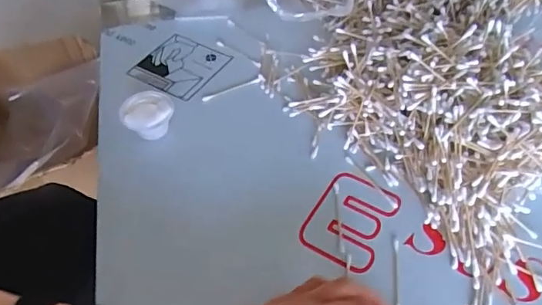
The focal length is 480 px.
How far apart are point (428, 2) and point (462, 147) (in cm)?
23.2

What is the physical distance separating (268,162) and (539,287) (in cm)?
28.4

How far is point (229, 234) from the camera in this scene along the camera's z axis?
1.902ft

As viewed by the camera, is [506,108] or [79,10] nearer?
[506,108]

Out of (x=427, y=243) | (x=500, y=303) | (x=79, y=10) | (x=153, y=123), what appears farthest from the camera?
(x=79, y=10)

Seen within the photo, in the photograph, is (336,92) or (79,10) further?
(79,10)

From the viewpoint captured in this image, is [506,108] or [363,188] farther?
[363,188]

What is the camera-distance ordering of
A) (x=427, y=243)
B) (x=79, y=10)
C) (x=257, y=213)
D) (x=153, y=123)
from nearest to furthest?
(x=427, y=243), (x=153, y=123), (x=257, y=213), (x=79, y=10)

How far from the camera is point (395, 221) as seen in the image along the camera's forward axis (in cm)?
43.6

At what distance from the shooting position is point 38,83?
112.2 centimetres

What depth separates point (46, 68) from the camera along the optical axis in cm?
113.6

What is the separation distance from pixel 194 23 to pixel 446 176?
0.38 metres

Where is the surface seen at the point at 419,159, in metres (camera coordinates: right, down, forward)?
(0.139, 0.006, 0.445)

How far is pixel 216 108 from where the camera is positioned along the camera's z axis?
540 mm

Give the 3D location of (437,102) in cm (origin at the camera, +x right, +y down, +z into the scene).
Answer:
(15.3, -4.6, 43.5)

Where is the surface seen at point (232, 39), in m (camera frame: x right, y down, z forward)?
(-0.049, -0.143, 0.611)

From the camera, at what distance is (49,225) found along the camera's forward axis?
44.1 centimetres

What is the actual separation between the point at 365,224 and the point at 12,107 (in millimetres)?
967

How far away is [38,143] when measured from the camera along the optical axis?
1061 millimetres

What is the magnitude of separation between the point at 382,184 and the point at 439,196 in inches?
2.54

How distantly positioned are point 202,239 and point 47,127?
25.32 inches

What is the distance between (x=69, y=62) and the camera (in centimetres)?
112.8

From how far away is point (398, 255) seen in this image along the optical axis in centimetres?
41.7
